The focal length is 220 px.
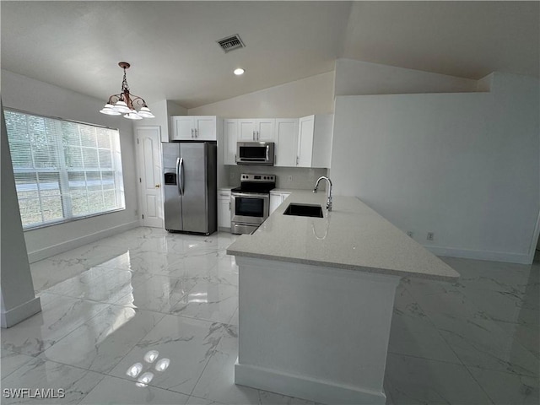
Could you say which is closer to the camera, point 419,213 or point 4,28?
point 4,28

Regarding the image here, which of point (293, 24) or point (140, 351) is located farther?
point (293, 24)

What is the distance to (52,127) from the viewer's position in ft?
10.2

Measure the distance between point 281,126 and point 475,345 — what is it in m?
3.72

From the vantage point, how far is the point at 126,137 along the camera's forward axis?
4238 millimetres

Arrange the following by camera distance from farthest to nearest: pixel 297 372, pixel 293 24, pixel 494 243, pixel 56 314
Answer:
pixel 494 243 > pixel 293 24 > pixel 56 314 > pixel 297 372

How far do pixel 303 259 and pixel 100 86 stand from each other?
3.96 metres

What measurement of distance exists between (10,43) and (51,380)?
9.93 ft

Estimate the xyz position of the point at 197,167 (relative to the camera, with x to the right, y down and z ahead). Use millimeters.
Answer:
(-1312, -629, 3998)

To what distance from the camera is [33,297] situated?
1.97 m

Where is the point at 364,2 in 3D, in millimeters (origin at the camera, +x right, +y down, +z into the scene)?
(917, -1927, 2148)

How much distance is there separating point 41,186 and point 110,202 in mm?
1131

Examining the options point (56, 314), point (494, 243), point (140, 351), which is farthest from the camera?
point (494, 243)

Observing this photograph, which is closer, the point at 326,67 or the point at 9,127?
the point at 9,127

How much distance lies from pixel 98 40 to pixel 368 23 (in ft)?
9.47

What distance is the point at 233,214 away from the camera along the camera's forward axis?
14.0 ft

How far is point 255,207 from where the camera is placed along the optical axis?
412 centimetres

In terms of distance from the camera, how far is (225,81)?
368 centimetres

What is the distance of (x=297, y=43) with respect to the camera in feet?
9.35

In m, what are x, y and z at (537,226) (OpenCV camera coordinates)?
(3.76, 0.34, 3.12)

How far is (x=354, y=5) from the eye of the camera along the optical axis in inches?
87.0

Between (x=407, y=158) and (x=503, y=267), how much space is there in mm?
1987

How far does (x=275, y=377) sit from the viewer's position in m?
1.34
